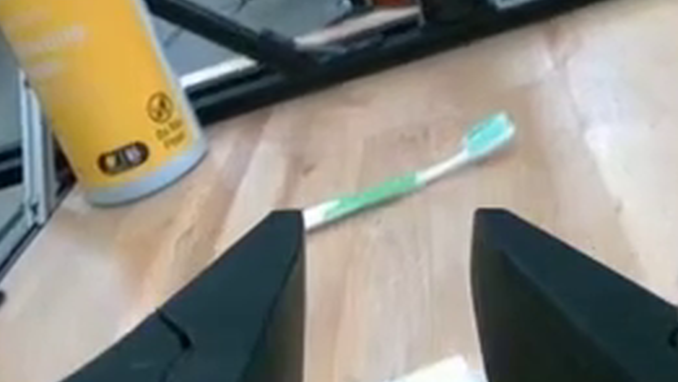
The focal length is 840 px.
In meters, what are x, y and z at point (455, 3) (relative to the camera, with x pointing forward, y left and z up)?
(0.688, -0.097, 0.156)

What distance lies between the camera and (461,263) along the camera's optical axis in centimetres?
42.7

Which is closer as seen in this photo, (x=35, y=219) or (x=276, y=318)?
(x=276, y=318)

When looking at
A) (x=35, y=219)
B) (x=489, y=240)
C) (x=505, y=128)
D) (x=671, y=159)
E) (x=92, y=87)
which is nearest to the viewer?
(x=489, y=240)

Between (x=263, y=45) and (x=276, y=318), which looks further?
(x=263, y=45)

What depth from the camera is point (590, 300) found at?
0.261 feet

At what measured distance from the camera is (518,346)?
0.091m

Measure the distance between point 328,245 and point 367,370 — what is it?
0.392ft

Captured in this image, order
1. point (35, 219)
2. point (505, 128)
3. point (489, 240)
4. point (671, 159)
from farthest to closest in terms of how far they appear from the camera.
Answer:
point (35, 219) > point (505, 128) > point (671, 159) > point (489, 240)

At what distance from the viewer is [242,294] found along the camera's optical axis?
0.258ft

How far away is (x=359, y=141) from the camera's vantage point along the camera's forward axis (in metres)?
0.602

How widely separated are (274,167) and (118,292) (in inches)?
5.86

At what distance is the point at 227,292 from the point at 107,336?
433 mm

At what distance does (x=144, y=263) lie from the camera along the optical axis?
0.555m

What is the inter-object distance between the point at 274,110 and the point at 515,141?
26.7 centimetres

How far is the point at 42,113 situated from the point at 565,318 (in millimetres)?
626

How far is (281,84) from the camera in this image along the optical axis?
2.390 feet

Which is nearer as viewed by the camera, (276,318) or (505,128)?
(276,318)

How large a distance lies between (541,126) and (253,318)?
47.1 cm

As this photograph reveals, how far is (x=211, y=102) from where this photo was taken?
0.743 metres

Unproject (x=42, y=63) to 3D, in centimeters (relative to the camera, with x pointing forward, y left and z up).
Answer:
(60.3, 21.9, 9.4)

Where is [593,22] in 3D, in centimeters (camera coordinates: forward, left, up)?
(63.8, -19.5, 13.0)

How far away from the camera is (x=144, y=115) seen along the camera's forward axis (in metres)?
0.629
